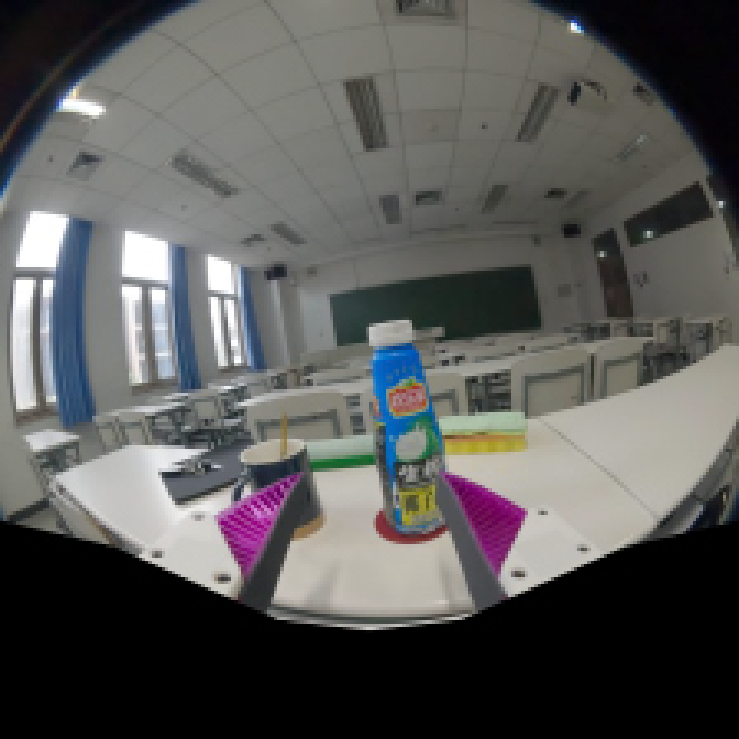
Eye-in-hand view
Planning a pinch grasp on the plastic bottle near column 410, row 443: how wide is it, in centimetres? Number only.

5.5

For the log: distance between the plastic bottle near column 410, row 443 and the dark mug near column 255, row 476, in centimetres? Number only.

15.6

